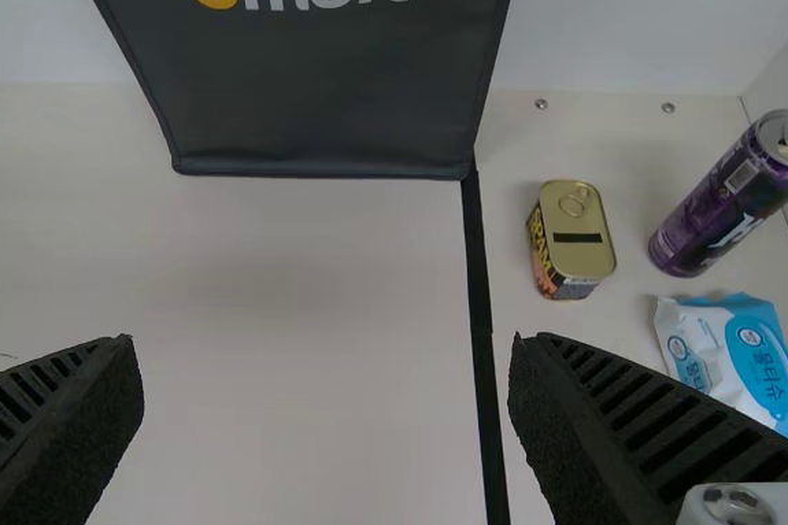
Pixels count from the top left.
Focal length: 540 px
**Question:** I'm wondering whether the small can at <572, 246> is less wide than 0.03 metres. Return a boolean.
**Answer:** False

